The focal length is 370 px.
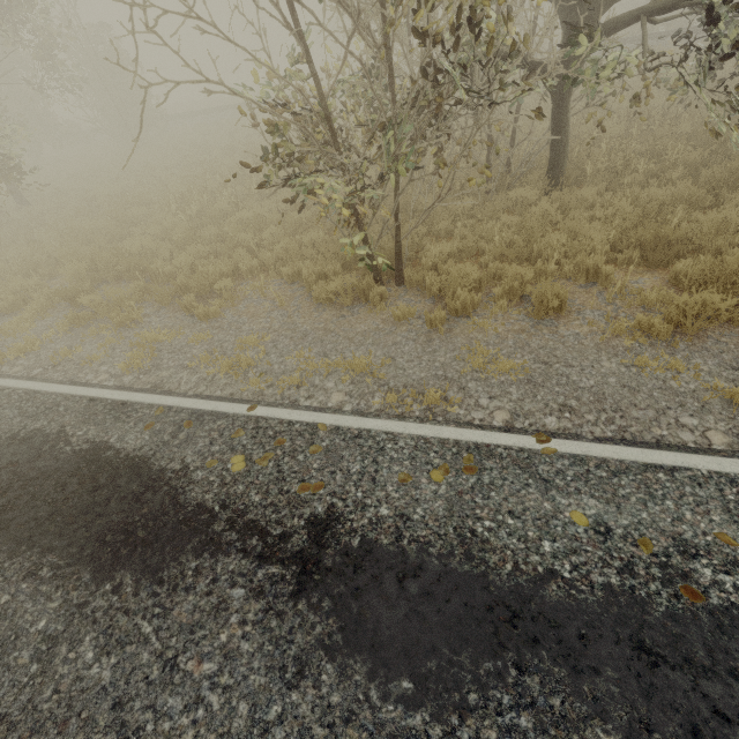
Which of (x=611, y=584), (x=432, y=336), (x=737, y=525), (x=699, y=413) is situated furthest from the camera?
(x=432, y=336)

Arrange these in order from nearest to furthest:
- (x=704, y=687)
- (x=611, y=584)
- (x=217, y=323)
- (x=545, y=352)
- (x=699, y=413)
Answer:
(x=704, y=687), (x=611, y=584), (x=699, y=413), (x=545, y=352), (x=217, y=323)

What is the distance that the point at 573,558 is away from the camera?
287 centimetres

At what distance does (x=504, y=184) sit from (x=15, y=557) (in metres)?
10.6

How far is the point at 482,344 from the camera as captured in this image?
4.98 metres

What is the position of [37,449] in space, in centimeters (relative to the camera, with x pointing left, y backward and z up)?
(417, -464, -101)

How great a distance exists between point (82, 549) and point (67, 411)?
8.14 feet

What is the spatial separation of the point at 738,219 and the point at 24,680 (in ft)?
33.6

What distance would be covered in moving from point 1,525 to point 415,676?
4367 mm

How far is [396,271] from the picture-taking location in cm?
656

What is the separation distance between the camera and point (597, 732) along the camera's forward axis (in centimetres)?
215

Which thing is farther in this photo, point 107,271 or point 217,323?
point 107,271

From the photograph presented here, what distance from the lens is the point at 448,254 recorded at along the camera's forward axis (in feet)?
23.6

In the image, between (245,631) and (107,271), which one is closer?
(245,631)

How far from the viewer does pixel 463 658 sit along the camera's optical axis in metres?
2.50

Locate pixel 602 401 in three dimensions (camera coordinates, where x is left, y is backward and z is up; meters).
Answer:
(-2.62, -4.16, -0.36)

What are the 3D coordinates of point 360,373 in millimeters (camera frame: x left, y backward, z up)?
(119, -5098, -56)

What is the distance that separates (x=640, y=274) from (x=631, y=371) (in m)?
2.53

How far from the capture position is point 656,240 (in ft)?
19.4

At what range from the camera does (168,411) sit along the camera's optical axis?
4.86m

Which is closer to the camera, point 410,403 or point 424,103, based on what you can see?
point 410,403

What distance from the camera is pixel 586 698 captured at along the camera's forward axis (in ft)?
7.45

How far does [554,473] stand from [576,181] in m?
8.25
